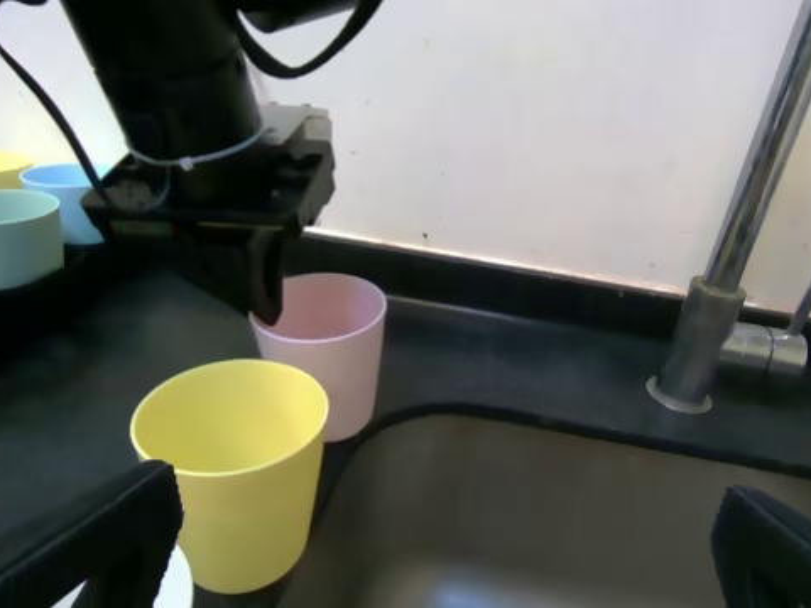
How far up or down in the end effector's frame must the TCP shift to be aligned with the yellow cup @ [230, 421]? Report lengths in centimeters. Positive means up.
-9.6
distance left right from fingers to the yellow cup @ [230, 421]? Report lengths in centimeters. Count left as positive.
+10.6
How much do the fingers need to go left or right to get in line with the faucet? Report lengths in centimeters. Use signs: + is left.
-17.9
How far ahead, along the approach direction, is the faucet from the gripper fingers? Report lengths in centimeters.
25.5
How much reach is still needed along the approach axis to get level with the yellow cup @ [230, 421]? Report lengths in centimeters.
13.6
